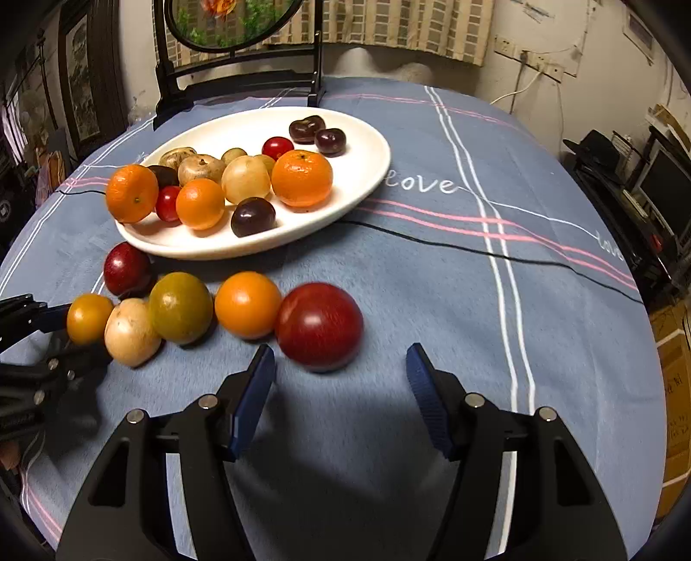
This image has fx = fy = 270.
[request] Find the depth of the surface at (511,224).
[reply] 18.6 cm
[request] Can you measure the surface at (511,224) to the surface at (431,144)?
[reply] 14.9 cm
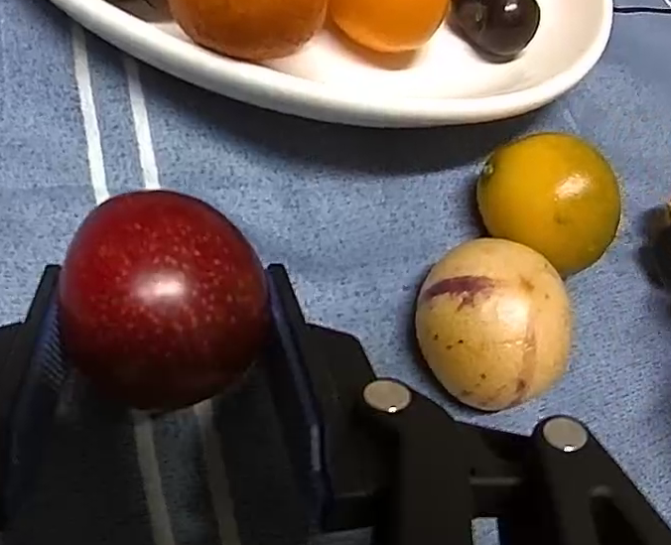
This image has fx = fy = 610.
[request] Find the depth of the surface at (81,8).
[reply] 12.1 cm
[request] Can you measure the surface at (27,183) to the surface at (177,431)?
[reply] 7.0 cm
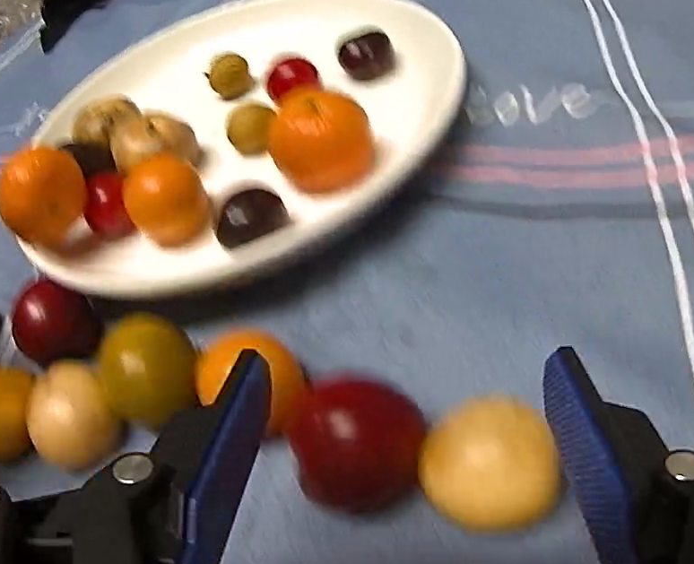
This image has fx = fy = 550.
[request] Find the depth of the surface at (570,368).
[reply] 10.5 cm
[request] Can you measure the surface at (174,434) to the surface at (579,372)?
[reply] 7.8 cm
